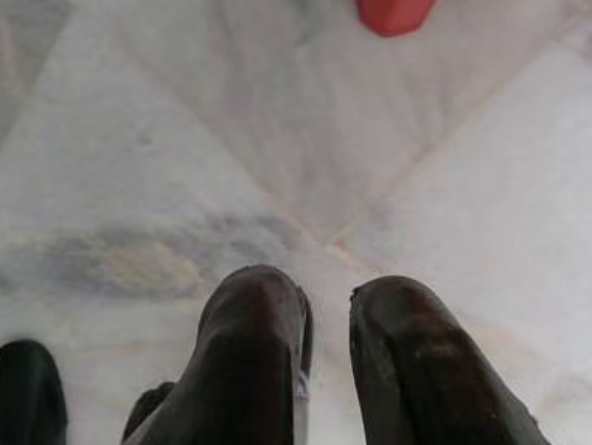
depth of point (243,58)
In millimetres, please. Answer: 660 millimetres
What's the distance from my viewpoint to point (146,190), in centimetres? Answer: 65.5 centimetres
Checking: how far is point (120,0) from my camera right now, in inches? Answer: 26.2 inches
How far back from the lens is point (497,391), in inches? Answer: 2.8 inches
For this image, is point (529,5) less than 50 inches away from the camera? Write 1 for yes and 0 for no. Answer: 1
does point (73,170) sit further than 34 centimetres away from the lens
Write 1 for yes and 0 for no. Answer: 1
